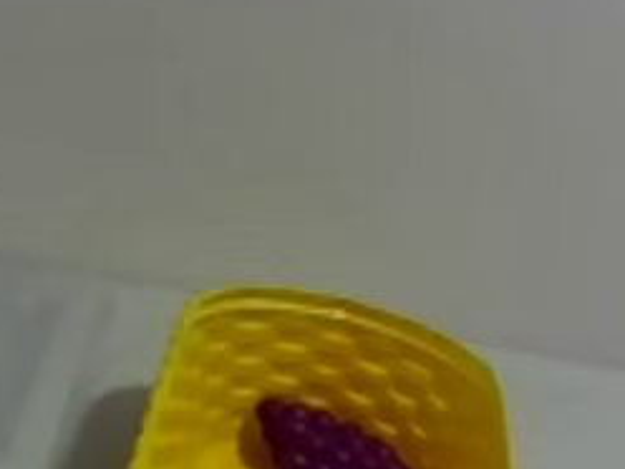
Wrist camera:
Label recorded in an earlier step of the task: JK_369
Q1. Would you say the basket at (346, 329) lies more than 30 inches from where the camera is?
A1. No.

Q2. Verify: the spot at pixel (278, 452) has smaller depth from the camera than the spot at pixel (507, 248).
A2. Yes.

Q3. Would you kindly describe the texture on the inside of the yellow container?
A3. Rows of small raised bumps, like a woven pattern

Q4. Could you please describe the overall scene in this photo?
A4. A yellow container with a textured inner surface sits on a pale surface at the bottom of the photo, with a dark purple, bumpy object partly visible inside it. Behind it is a plain grey background, and the image is rather blurry.

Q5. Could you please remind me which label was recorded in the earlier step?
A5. JK_369

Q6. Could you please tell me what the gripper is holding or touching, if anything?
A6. No gripper is visible, so I can't tell.

